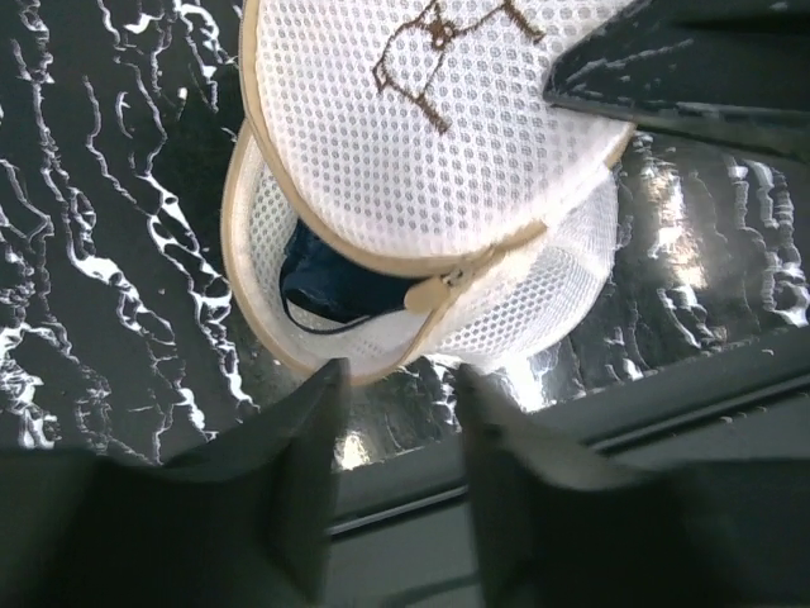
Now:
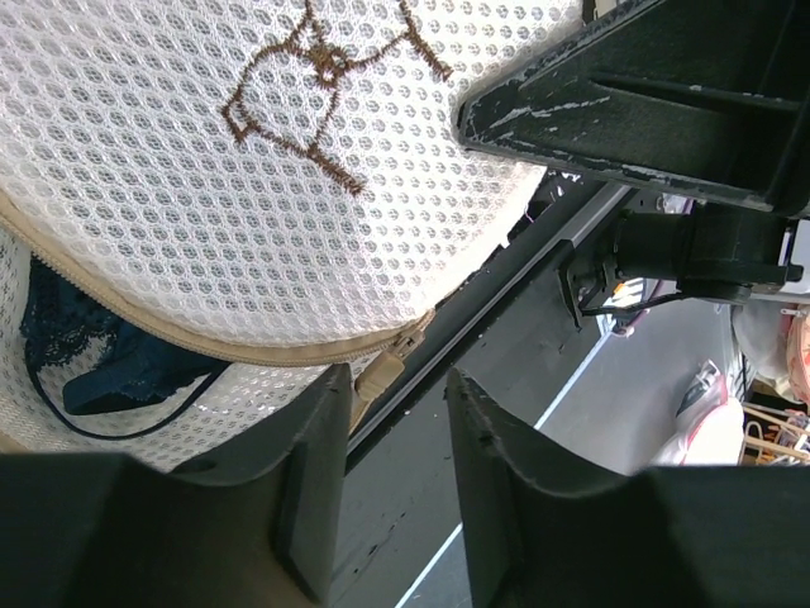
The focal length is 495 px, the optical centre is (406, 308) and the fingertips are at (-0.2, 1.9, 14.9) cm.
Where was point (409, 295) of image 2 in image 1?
[466, 225]
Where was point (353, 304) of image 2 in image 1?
[421, 222]
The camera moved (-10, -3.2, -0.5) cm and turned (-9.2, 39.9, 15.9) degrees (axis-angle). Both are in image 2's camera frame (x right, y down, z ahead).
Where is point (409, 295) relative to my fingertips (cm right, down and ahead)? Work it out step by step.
Match in image 1: (466, 225)
Lens distortion: small
With the camera's turn undone = (466, 225) rotated by (9.2, -39.9, -15.9) degrees = (33, 152)
Shift in x = 33 - 409 = -376 px
Pixels from centre = 33 - 406 = -373 px
Depth = (focal length · move right - pixels from centre · move ahead) / shift = (495 · (-10) - (-373) · (-0.5)) / (-376) = (-4950 - 186.5) / (-376) = -5136.5 / (-376) = 13.7 cm
Right of the camera = (x - centre x) · depth / focal length = (409 - 406) · 13.7 / 495 = 0.1 cm
Down from the camera = (y - centre y) · depth / focal length = (295 - 308) · 13.7 / 495 = -0.4 cm
Offset = (right, down, depth) - fingertips = (0.1, -0.4, 13.7) - (-0.2, 1.9, 14.9) = (0.3, -2.3, -1.2) cm
Is that point where the fingertips would close? no
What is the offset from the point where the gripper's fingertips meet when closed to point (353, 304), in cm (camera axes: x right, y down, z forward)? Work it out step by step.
Match in image 1: (421, 222)
Lens distortion: small
With the camera's turn undone = (421, 222) rotated by (9.2, -39.9, -15.9) degrees = (-41, 154)
Shift in x = -41 - 353 = -394 px
Pixels from centre = -41 - 406 = -447 px
Depth = (focal length · move right - pixels from centre · move ahead) / shift = (495 · (-10) - (-447) · (-0.5)) / (-394) = (-4950 - 223.5) / (-394) = -5173.5 / (-394) = 13.1 cm
Right of the camera = (x - centre x) · depth / focal length = (353 - 406) · 13.1 / 495 = -1.4 cm
Down from the camera = (y - centre y) · depth / focal length = (304 - 308) · 13.1 / 495 = -0.1 cm
Offset = (right, down, depth) - fingertips = (-1.4, -0.1, 13.1) - (-0.2, 1.9, 14.9) = (-1.2, -2.0, -1.8) cm
Is that point where the fingertips would close? no
